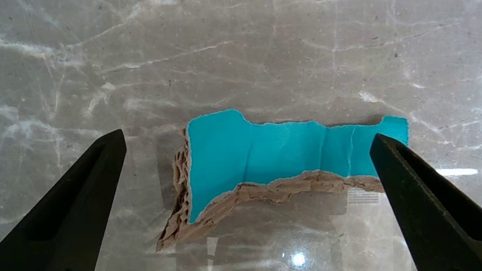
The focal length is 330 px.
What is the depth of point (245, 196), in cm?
14.3
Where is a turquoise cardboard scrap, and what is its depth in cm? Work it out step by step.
Pixel: (271, 150)
Endpoints: (173, 185), (408, 123)
Size in pixels = sqrt((408 - 173)**2 + (185 - 123)**2) = 243 px
Actual size ~ 10.5 cm
Depth = focal length * actual size / size in pixels = 330 * 10.5 / 243 = 14.3 cm
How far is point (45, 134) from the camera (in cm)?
14.7
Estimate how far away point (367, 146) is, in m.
0.139
